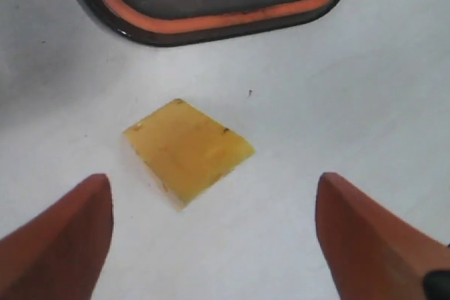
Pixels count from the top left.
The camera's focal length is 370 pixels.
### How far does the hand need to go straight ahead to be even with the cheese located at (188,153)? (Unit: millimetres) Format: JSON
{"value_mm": 24}

